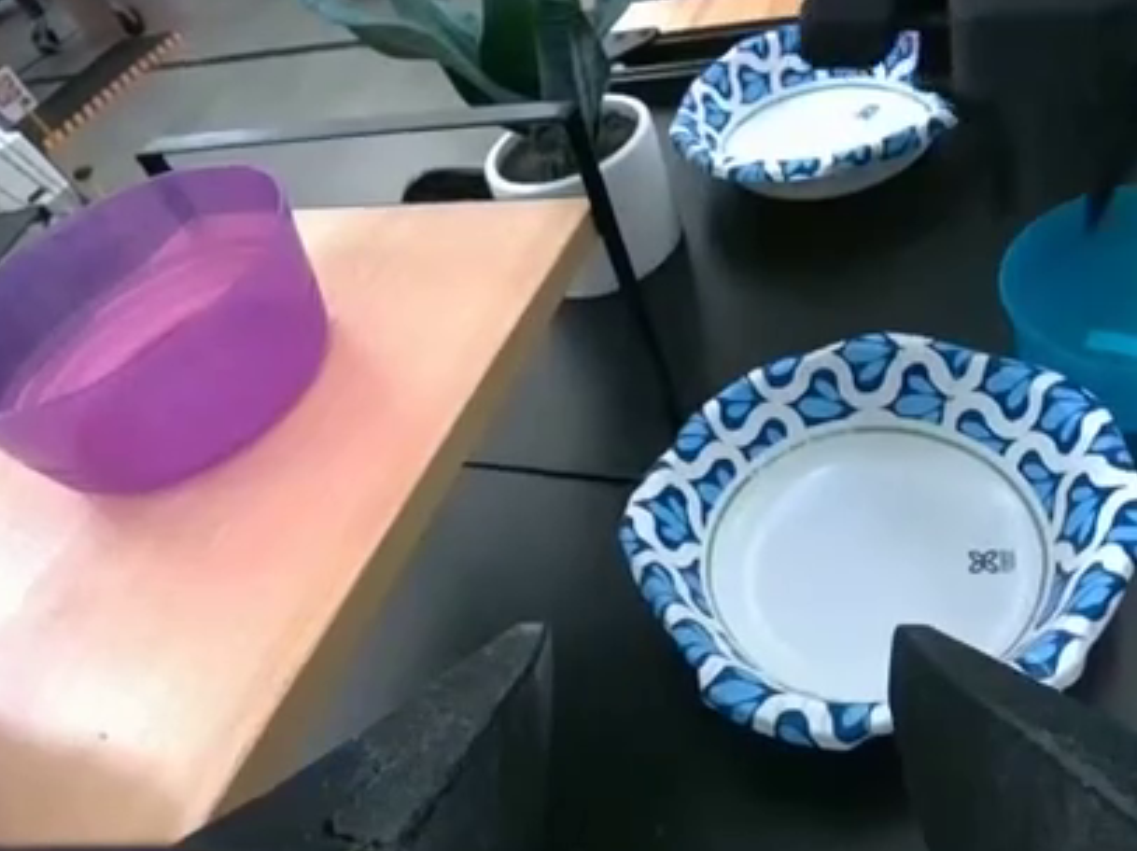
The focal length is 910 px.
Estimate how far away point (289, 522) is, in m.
0.243
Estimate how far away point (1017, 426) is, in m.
0.354
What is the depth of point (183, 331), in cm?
23.6
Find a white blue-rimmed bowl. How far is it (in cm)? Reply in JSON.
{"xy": [897, 482], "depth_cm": 37.6}
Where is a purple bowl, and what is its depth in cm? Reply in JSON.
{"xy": [194, 368], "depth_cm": 24.4}
